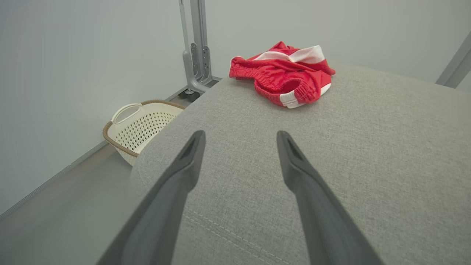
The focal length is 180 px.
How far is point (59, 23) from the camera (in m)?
0.379
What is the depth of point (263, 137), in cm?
23.4
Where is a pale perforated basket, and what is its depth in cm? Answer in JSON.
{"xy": [130, 133], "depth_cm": 62.6}
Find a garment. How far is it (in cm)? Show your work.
Position in the image: (290, 72)
Endpoints: (230, 69), (330, 79)
Size in the image = √((330 - 230)² + (79 - 69)²) = 100 px
Physical size ≈ 18.3 cm
Depth = focal length · physical size / size in the image = 180 · 18.3 / 100 = 32.9 cm
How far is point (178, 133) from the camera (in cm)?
25.8
